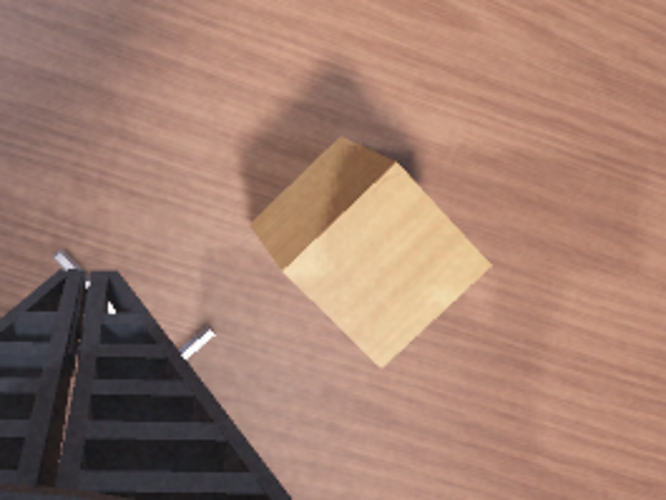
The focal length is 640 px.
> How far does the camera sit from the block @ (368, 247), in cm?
~13.4 cm
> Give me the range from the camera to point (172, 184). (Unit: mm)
~146 mm
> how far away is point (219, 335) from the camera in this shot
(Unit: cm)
~16.4 cm
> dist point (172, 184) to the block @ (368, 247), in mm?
~48 mm
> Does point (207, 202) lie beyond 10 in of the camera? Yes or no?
no
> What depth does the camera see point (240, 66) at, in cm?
~14.3 cm
